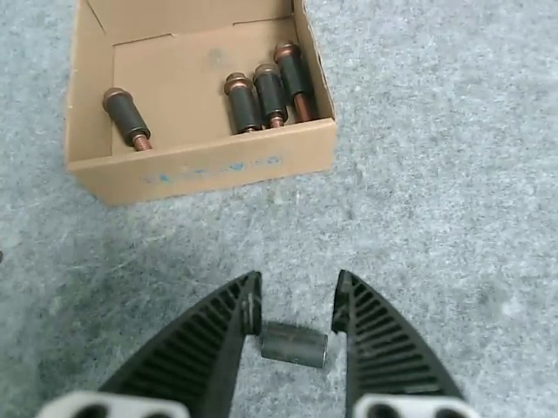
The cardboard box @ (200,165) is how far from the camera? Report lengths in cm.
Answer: 23.2 centimetres
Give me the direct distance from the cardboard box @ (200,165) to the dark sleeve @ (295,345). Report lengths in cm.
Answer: 11.5 centimetres
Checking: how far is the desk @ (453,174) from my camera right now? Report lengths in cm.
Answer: 25.9 centimetres
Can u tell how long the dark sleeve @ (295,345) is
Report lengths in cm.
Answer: 3.6 centimetres
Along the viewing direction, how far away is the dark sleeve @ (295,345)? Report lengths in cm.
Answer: 20.7 centimetres
